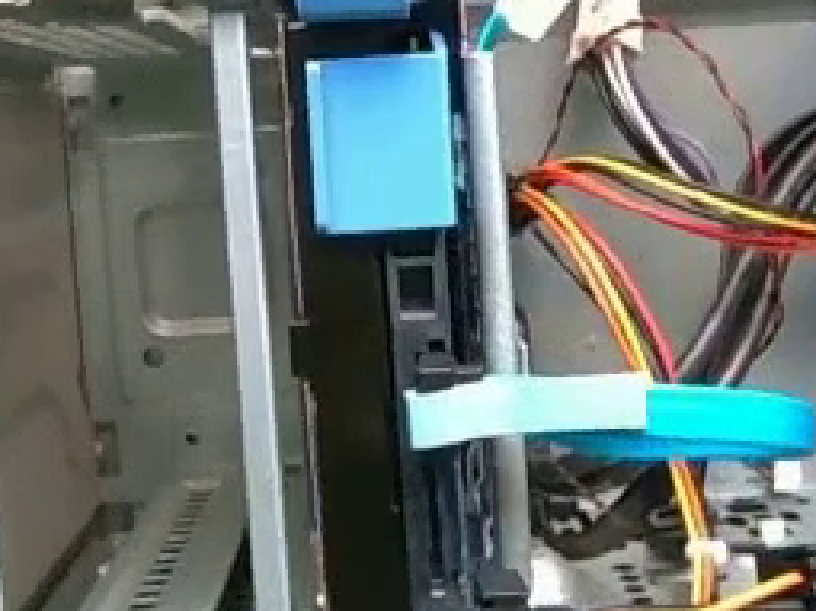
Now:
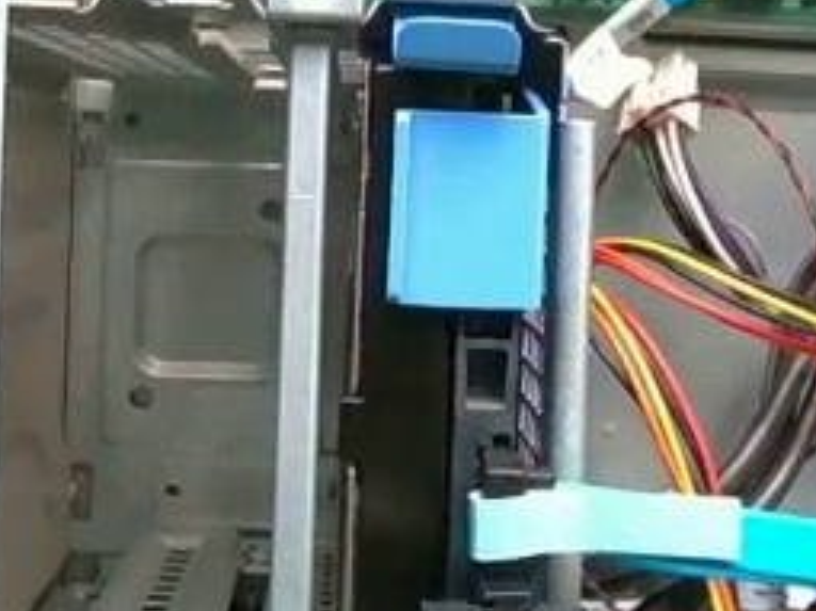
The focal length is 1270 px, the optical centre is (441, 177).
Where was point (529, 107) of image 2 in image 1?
[431, 46]
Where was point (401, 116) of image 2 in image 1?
[312, 67]
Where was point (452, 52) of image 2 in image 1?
[349, 4]
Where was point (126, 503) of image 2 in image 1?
[149, 456]
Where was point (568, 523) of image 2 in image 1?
[497, 408]
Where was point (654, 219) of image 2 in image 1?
[607, 138]
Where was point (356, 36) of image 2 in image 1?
[266, 0]
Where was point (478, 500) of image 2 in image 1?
[413, 396]
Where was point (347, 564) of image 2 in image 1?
[311, 468]
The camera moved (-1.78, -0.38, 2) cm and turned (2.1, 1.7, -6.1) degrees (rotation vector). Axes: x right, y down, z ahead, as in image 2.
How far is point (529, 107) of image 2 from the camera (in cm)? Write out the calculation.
Same point in image 1: (431, 46)
Lens distortion: small
With the camera's turn undone = (431, 46) rotated by (-2.1, -1.7, 6.1) degrees = (405, 90)
Disparity in x = 405 - 529 = -124 px
Pixels from centre = 405 - 441 = -36 px
Depth = (focal length * move right - pixels from centre * move ahead) / disparity = (1270 * (-1.78) - (-36) * 2) / (-124) = (-2260.6 - (-72)) / (-124) = -2188.6 / (-124) = 17.6 cm
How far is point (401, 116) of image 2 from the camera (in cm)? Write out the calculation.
Same point in image 1: (312, 67)
Lens distortion: small
With the camera's turn undone = (312, 67) rotated by (-2.1, -1.7, 6.1) degrees = (284, 98)
Disparity in x = 284 - 401 = -117 px
Pixels from centre = 284 - 441 = -157 px
Depth = (focal length * move right - pixels from centre * move ahead) / disparity = (1270 * (-1.78) - (-157) * 2) / (-117) = (-2260.6 - (-314)) / (-117) = -1946.6 / (-117) = 16.6 cm
